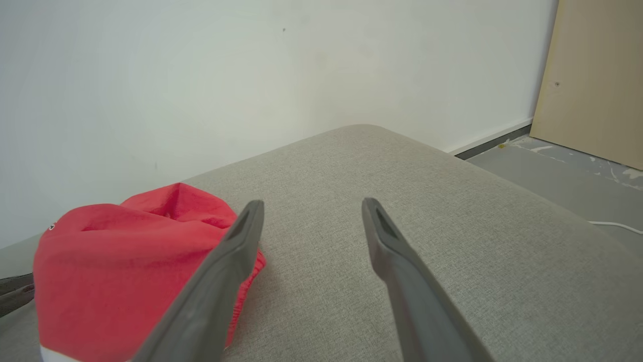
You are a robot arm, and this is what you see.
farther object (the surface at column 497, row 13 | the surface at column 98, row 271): The surface at column 497, row 13.
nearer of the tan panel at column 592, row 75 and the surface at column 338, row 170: The surface at column 338, row 170.
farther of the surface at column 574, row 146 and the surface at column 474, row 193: The surface at column 574, row 146.
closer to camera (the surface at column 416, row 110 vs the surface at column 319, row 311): The surface at column 319, row 311.
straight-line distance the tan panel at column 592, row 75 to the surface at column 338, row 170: 961 mm.
